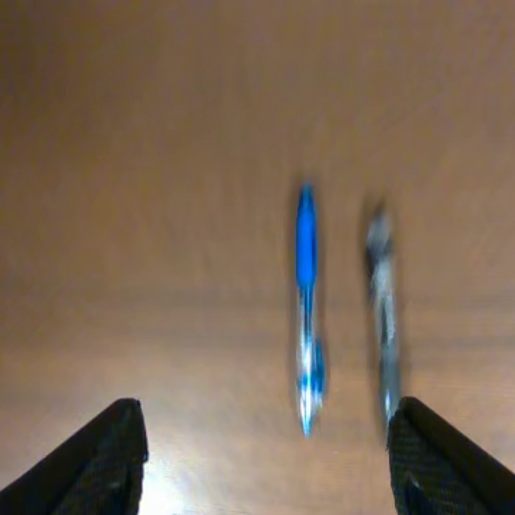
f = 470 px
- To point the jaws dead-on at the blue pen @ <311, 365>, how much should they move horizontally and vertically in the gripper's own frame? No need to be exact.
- 1 inch right, 4 inches down
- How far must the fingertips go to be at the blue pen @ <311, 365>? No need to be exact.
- approx. 7 inches
